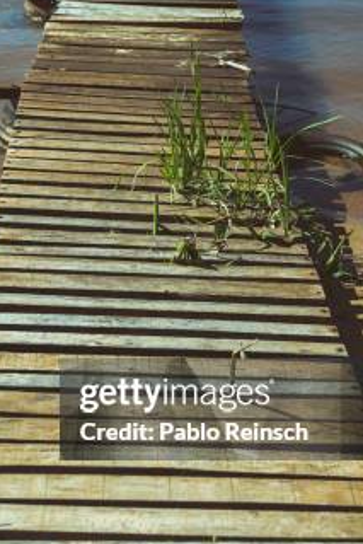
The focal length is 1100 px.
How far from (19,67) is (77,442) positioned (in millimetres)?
8068

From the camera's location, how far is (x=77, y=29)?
931 cm

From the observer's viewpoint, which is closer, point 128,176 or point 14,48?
point 128,176

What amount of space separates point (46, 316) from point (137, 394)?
2.41ft

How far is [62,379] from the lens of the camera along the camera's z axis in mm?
4854

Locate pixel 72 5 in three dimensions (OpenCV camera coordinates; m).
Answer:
(-0.98, -2.40, 9.83)

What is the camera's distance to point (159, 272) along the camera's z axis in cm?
569

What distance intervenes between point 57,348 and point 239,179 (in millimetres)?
2131

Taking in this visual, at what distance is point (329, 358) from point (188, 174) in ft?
6.16

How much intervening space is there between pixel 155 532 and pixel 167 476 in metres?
0.32

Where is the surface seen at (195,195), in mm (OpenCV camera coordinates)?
(81, -456, 6543)

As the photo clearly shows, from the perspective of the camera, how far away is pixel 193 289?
5571 mm

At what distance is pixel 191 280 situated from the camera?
565 centimetres

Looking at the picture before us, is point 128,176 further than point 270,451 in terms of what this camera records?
Yes

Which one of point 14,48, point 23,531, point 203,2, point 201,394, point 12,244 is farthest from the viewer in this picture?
point 14,48

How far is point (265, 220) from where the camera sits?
636 centimetres

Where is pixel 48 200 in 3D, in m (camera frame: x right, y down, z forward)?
(-0.78, -0.42, 6.40)

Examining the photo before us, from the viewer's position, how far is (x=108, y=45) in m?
8.99

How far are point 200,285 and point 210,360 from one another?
2.18ft

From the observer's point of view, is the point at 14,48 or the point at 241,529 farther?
the point at 14,48

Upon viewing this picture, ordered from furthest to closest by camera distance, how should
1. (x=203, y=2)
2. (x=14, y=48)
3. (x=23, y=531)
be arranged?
(x=14, y=48)
(x=203, y=2)
(x=23, y=531)

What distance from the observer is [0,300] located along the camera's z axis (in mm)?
5341

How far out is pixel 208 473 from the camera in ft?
14.4
